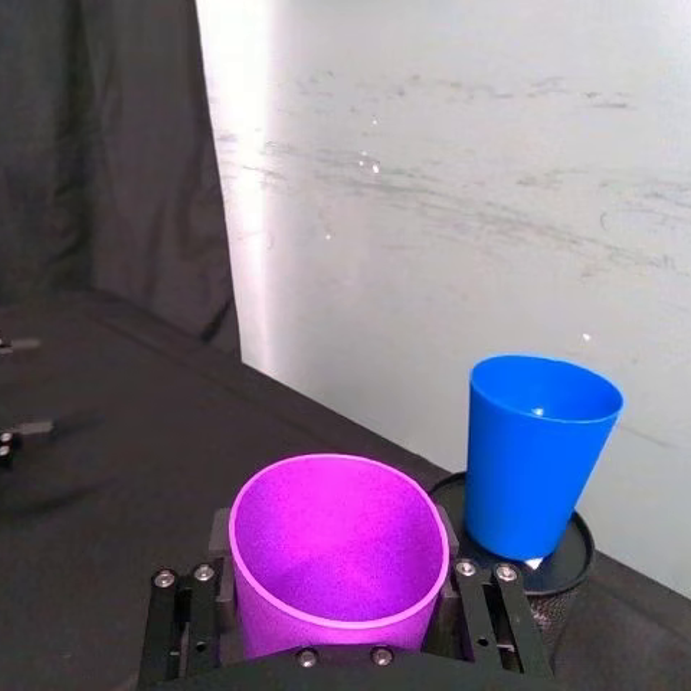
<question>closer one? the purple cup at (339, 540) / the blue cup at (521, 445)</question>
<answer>The purple cup is the nearer one.</answer>
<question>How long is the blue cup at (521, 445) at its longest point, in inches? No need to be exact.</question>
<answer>Roughly 4 inches.</answer>
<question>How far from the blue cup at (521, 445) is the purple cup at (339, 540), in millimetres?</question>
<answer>Looks like 103 millimetres.</answer>
